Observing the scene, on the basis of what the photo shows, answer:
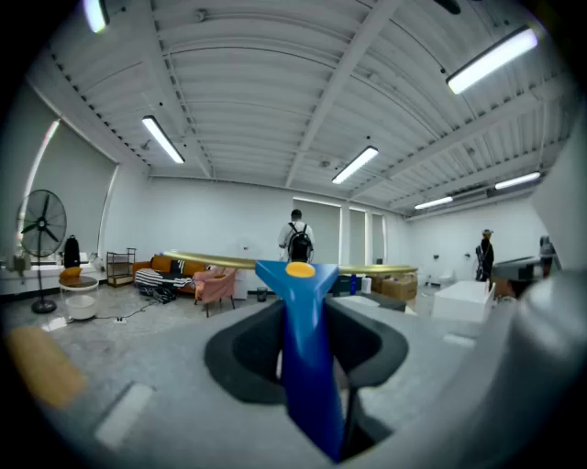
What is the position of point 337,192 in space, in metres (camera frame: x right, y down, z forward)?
(1.038, -1.112, 3.745)

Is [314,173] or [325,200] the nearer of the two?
[314,173]

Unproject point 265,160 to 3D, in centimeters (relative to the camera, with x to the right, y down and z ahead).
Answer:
(-69.5, -144.0, 255.5)

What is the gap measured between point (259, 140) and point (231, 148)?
62.2cm

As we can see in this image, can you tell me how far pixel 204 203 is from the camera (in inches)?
114.06

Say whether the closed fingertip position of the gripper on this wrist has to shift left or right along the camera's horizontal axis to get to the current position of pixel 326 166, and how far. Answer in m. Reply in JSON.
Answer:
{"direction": "right", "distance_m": 0.412}

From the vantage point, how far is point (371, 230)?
424.1 cm

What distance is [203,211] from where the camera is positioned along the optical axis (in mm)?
2868

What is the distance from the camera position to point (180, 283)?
6.541 feet

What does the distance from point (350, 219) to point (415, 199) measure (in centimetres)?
206.2

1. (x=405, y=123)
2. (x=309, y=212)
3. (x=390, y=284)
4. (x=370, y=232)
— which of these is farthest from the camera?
(x=370, y=232)

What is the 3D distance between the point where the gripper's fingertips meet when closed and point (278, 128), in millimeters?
2293

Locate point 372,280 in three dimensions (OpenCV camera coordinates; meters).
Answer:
(1.924, 1.292, 3.317)

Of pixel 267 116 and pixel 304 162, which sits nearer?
pixel 267 116

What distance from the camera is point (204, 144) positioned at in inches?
75.78

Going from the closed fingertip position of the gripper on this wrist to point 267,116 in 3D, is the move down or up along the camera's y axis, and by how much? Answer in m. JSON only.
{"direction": "up", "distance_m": 1.608}

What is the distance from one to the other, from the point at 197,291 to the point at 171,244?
5.745ft

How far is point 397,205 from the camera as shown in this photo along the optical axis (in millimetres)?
3941

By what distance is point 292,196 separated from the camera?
3607mm

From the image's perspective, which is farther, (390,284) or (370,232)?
(370,232)

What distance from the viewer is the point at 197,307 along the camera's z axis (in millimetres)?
1848

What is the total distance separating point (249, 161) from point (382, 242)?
4735 mm

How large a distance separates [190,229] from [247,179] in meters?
1.80

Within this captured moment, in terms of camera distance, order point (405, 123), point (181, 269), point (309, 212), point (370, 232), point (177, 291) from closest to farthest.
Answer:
1. point (405, 123)
2. point (177, 291)
3. point (181, 269)
4. point (309, 212)
5. point (370, 232)

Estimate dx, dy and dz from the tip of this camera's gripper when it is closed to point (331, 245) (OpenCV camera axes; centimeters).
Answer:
(89.1, 34.1, 378.0)

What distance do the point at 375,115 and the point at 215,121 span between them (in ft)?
7.24

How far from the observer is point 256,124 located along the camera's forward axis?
1.64 metres
